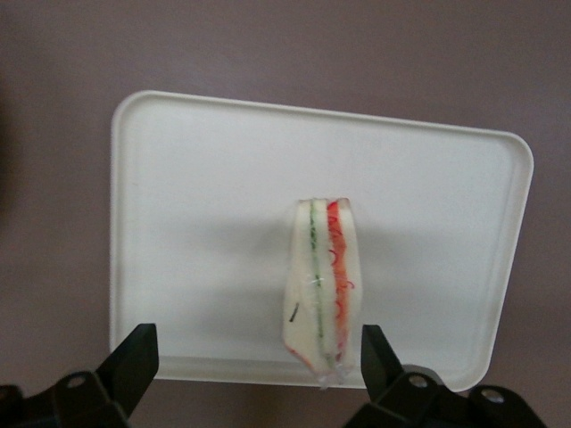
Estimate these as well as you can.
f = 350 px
[request] For this image, determine the depth of the sandwich at (323, 283). Use cm. A rough figure will do.
[reply] 29
[request] Find the distance between the tray at (195, 223) and the camera. Use cm. A rough figure will do.
[reply] 32
[request] What distance separates the point at (226, 220) from the camera in cm? A rough figure will do.
[reply] 32
[request] Estimate the camera's range to the point at (70, 64). Use cm. A rough figure will do.
[reply] 29
[request] how far is the tray at (195, 223) from the point at (338, 317) in real life
Use cm. A rough figure will do.
[reply] 15
[request] Any idea how far the point at (310, 220) is from the sandwich at (323, 283) in cm? A rough figure will do.
[reply] 6
